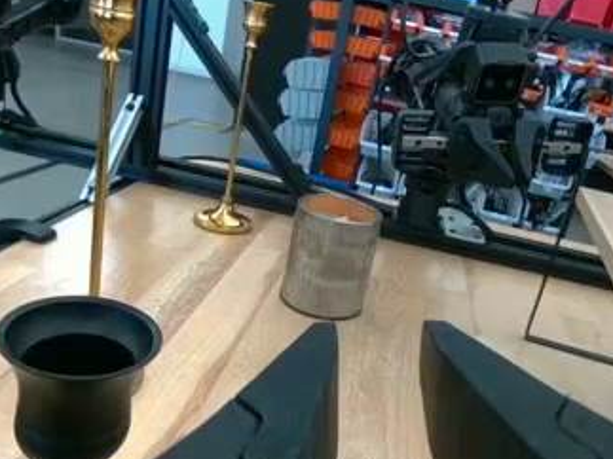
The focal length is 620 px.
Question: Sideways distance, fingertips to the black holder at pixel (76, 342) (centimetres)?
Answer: 6.6 centimetres to the left.

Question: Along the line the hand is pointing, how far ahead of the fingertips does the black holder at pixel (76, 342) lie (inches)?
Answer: 1.1 inches.

